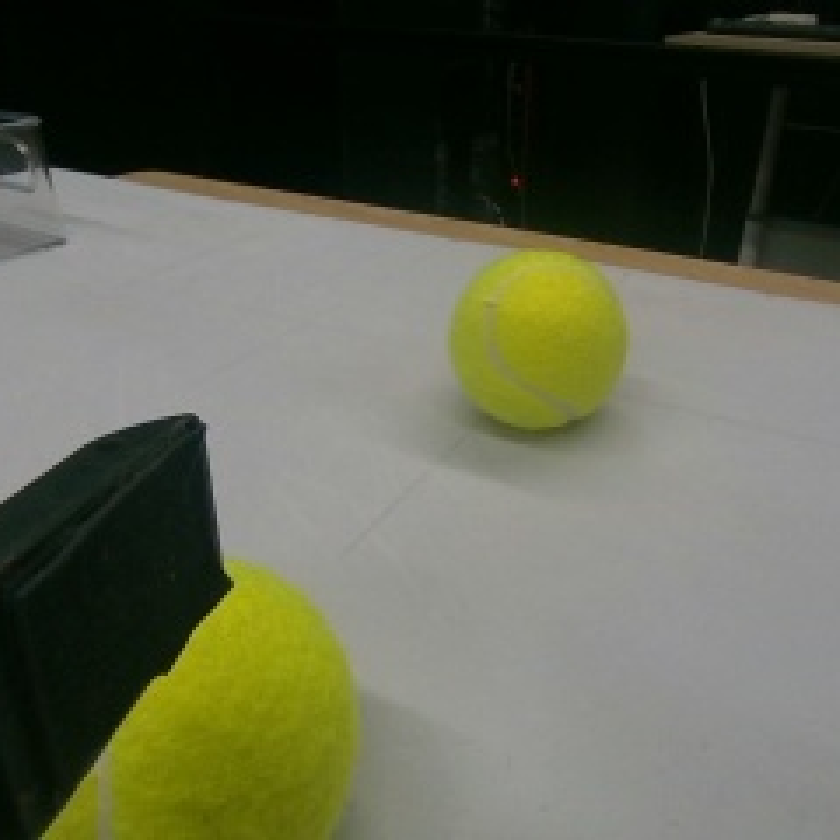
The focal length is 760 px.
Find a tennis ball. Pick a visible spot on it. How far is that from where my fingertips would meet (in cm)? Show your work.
Where the fingertips would meet: pixel (583, 478), depth ≈ 11.2 cm
Tennis ball: pixel (537, 341), depth ≈ 25.4 cm
Ahead = object depth - fingertip depth = 25.4 - 11.2 = 14.2 cm
Right of the fingertips ≈ -0.4 cm
Down from the fingertips ≈ -3.5 cm
Distance = √(ahead² + right² + down²) = √(14.2² + (-0.4)² + (-3.5)²) = 14.6 cm
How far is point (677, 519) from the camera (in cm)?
24.7
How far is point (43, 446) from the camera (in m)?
0.272
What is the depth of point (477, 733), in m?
0.177
